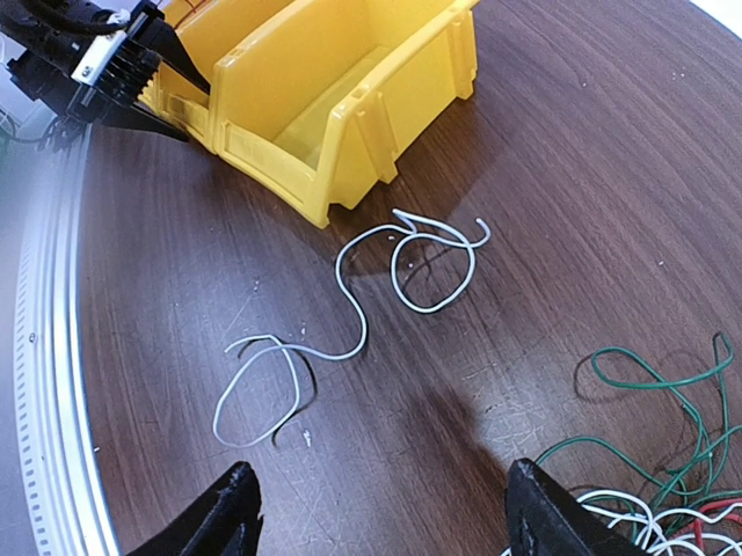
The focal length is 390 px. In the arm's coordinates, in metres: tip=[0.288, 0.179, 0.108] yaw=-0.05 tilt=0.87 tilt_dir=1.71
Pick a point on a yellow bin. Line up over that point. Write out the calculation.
Yellow bin: at (328, 86)
Spot straight below the gripper: (425, 466)
Gap right in the picture ≈ -0.060 m
Gap up in the picture ≈ 0.274 m
Picture right, in the arm's axes = (cos(yaw), sin(yaw)) = (cos(-0.05), sin(-0.05)) = (0.999, -0.050)
Picture up, in the arm's axes = (-sin(yaw), cos(yaw)) = (0.050, 0.999)
Move = gap right · picture right + gap up · picture up = -0.060 · (0.999, -0.050) + 0.274 · (0.050, 0.999) = (-0.046, 0.277) m
New position = tip + move = (0.288, 0.179) + (-0.046, 0.277) = (0.242, 0.456) m
Distance to move = √((-0.046)² + 0.277²) = 0.281 m
Already lined up (within 0.02 m)? 0.281 ≥ 0.02, so no
